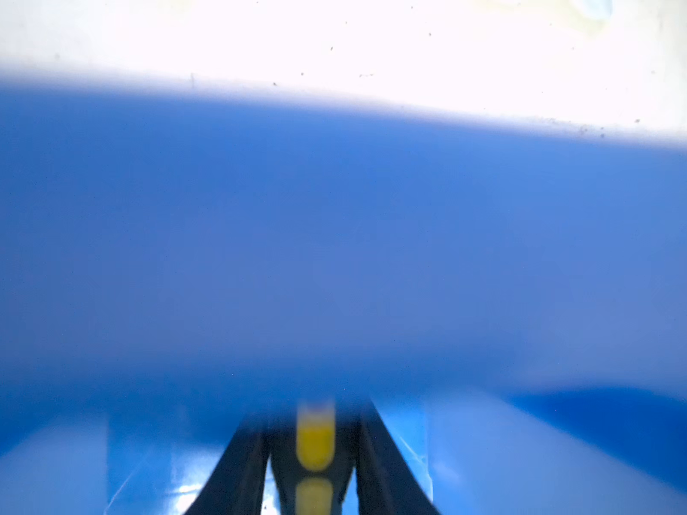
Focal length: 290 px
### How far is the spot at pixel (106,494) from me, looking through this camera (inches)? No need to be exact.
4 in.

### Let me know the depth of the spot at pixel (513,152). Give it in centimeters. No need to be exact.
16 cm.

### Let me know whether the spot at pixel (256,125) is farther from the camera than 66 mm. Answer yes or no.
Yes.

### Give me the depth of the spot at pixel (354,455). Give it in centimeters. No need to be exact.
8 cm.

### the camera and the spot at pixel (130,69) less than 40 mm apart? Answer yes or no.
No.

